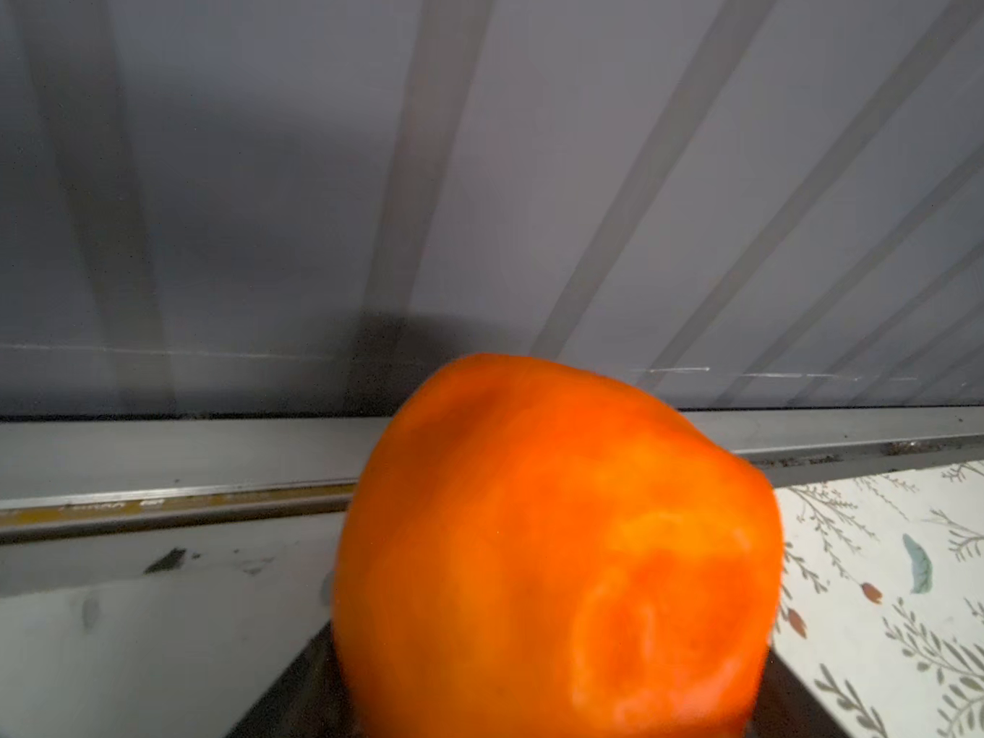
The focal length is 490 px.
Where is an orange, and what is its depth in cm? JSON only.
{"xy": [558, 569], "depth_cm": 6.5}
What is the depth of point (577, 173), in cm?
11.9
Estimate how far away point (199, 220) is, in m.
0.102
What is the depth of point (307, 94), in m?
0.090
